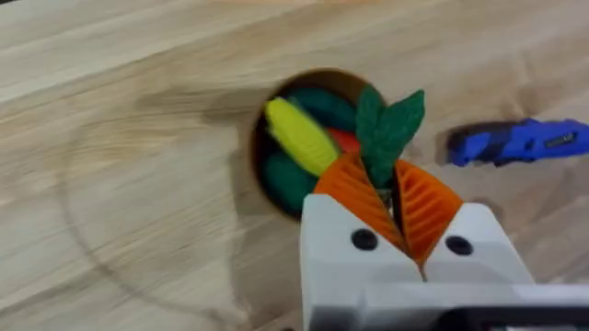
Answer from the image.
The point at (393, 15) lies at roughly 40.5 cm from the camera.
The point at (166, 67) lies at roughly 35.1 cm from the camera.
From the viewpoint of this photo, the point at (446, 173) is 42.4 cm away.
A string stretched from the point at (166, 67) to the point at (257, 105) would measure 10.2 cm.
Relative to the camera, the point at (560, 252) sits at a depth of 46.4 cm.
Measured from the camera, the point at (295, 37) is 38.0 cm away.
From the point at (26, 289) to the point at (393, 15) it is 49.4 cm.
